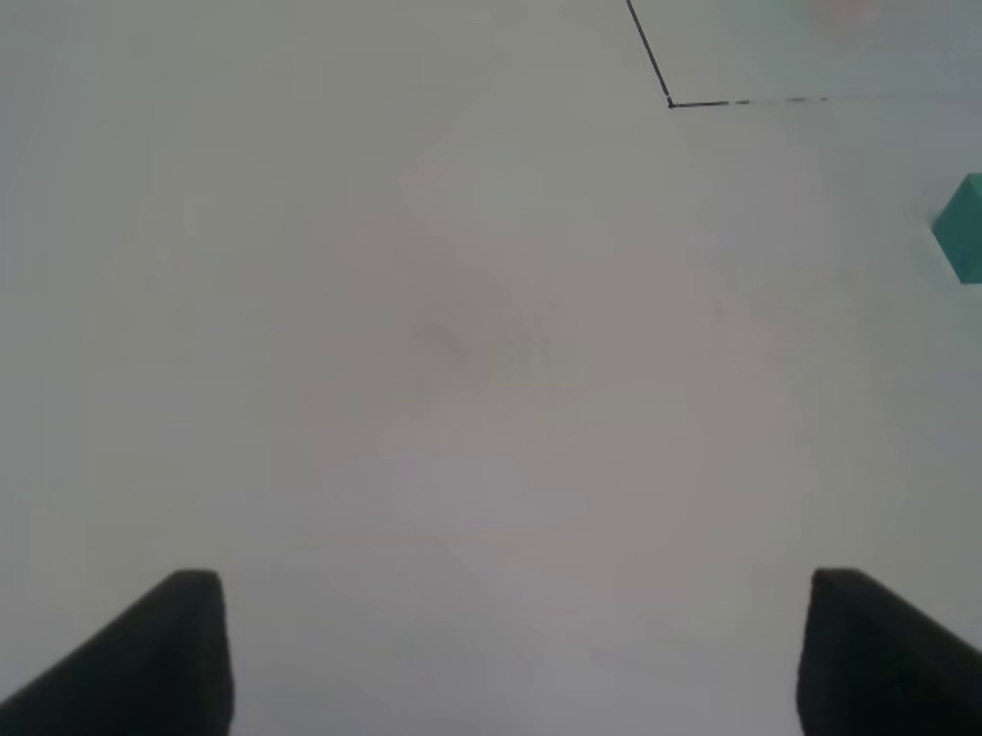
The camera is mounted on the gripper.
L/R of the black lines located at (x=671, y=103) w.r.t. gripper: right
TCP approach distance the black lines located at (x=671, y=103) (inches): 17.3
